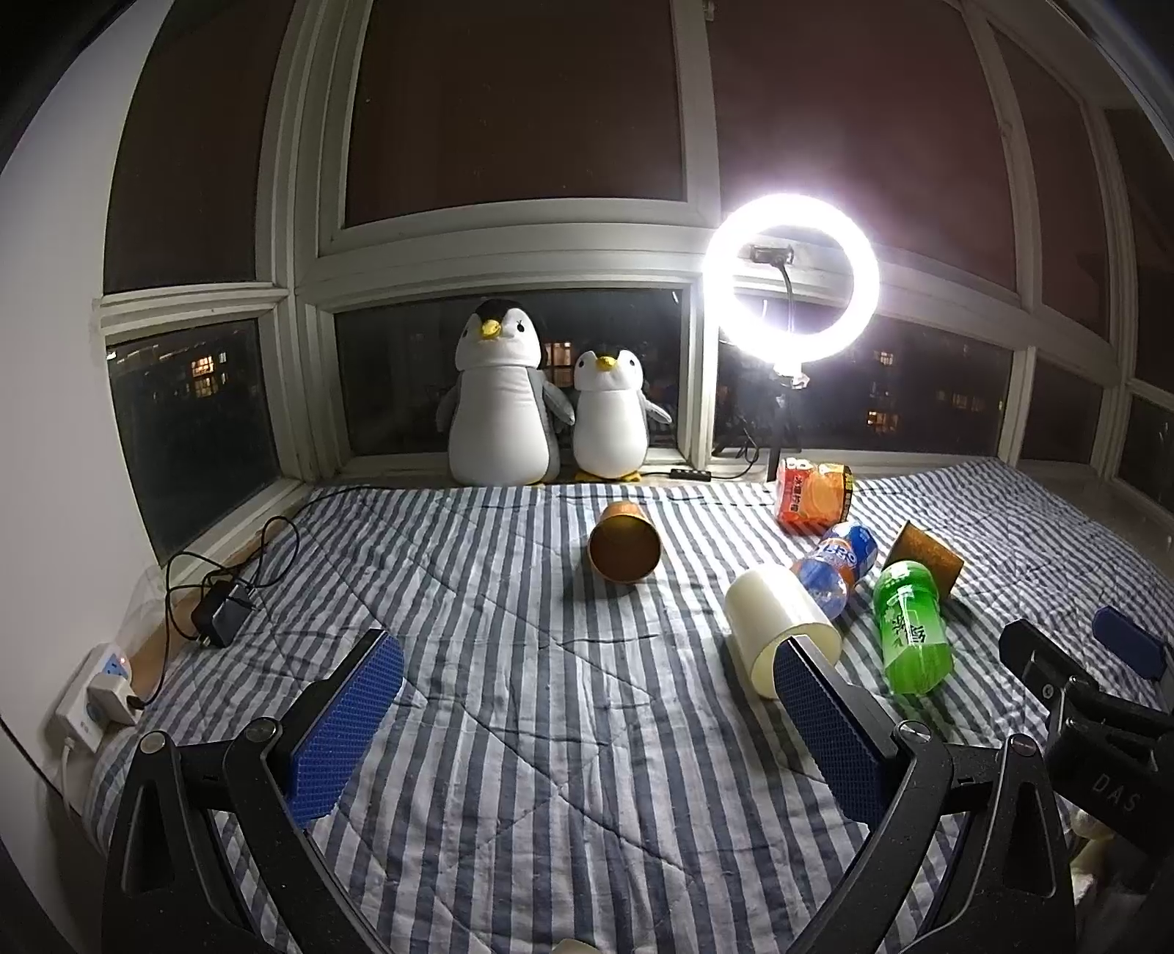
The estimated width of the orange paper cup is 3.0 inches.
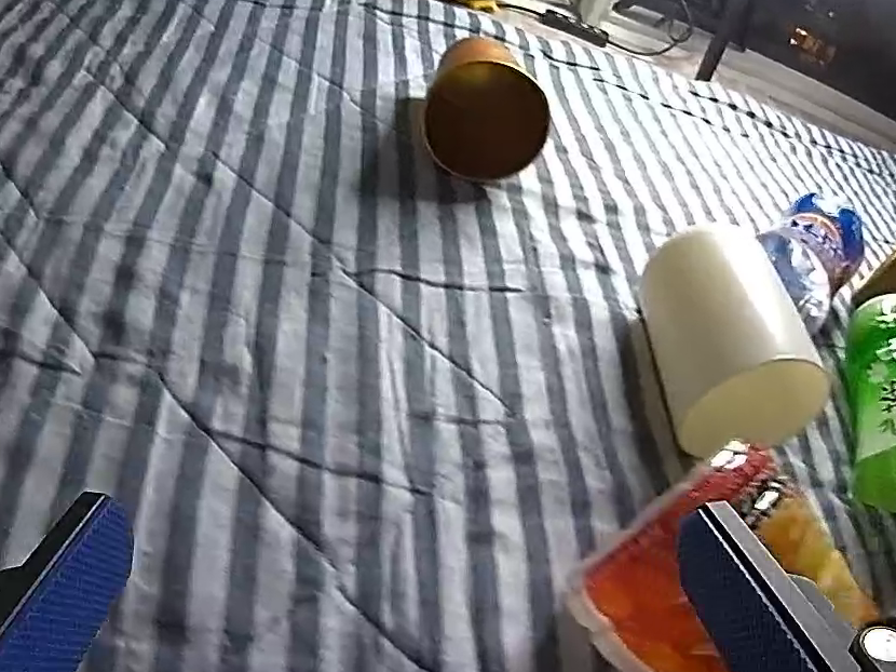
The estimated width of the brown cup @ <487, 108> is 3.0 inches.
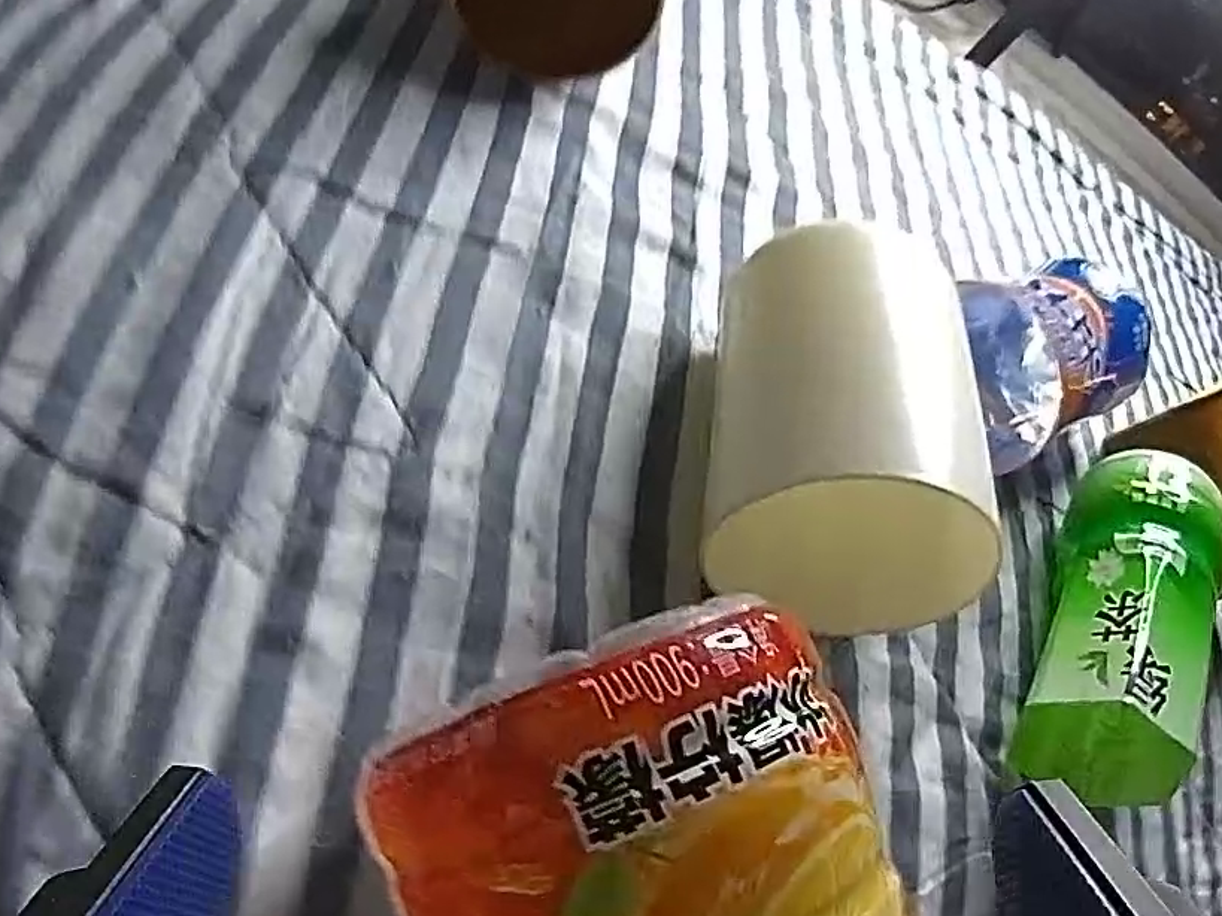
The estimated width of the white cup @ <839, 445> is 2.8 inches.
